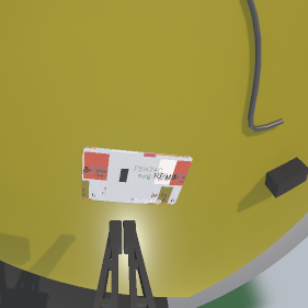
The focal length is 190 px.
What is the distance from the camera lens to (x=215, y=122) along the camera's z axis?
143 millimetres

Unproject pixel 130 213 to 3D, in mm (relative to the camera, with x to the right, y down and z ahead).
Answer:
(-21, 57, 181)

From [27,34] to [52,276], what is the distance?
0.343 m

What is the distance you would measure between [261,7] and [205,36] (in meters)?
0.057

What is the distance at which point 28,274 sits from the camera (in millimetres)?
301

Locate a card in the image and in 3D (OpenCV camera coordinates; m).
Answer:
(133, 176), at (-0.017, 0.018, 0.156)

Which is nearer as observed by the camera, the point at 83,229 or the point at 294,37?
the point at 294,37

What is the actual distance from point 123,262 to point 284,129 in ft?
0.817

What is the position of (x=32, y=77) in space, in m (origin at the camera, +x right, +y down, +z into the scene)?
(-0.077, -0.050, 0.101)

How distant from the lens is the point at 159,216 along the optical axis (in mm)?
190

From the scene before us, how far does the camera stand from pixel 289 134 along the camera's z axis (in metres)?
0.166

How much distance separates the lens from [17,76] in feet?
0.320

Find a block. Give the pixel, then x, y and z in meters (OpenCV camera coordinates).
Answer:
(286,177), at (0.140, 0.025, 0.172)

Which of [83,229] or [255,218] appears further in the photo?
[255,218]

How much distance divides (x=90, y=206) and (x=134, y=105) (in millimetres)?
102

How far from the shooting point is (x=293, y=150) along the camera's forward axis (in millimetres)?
180

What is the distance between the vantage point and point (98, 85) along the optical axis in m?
0.114

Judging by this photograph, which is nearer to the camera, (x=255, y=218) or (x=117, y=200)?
(x=117, y=200)

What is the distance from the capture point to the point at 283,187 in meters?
0.171
